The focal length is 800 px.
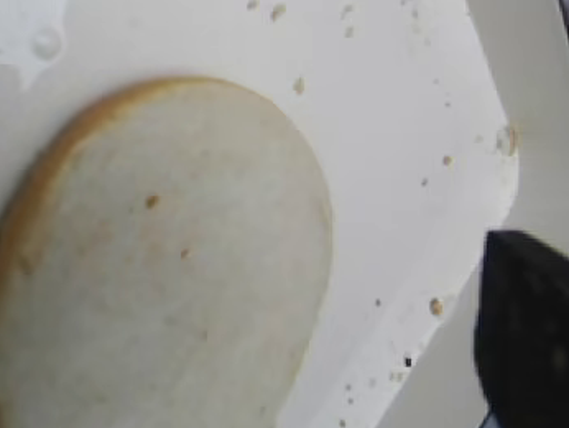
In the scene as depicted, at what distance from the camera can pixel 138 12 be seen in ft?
0.51

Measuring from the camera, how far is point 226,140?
0.17 meters

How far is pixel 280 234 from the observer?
0.637 feet

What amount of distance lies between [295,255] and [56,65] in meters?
0.08

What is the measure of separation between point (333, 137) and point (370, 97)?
0.057 feet

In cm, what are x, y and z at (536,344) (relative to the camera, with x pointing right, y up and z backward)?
(3.1, -1.6, -10.8)

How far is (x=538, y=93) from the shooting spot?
0.862 feet

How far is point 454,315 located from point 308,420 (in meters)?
0.07

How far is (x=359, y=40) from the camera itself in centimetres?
21.0

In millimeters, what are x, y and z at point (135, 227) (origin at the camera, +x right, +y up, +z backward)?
(-30, -3, -161)

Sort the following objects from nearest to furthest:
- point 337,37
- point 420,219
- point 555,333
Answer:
1. point 555,333
2. point 337,37
3. point 420,219

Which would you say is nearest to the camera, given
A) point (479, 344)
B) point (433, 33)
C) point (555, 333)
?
point (555, 333)

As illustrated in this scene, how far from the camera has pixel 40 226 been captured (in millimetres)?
144

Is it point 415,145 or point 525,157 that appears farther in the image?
point 525,157

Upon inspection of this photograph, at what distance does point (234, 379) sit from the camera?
19.3cm

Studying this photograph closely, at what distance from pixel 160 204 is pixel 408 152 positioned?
0.326 feet

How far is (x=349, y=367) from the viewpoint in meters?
0.25

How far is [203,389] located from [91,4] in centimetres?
8.9

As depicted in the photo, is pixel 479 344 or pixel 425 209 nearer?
pixel 479 344

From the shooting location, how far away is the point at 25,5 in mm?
138

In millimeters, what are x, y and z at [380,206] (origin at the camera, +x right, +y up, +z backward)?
(27, 2, -237)

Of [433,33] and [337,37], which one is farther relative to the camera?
[433,33]

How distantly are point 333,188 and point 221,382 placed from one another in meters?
0.06
